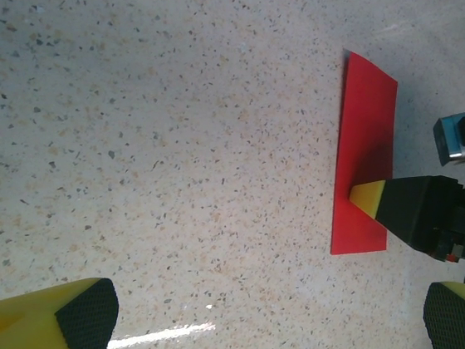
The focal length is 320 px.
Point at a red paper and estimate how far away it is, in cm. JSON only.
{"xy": [368, 115], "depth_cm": 33.5}
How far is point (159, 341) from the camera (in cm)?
19.2
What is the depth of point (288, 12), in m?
0.260
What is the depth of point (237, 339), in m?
0.229
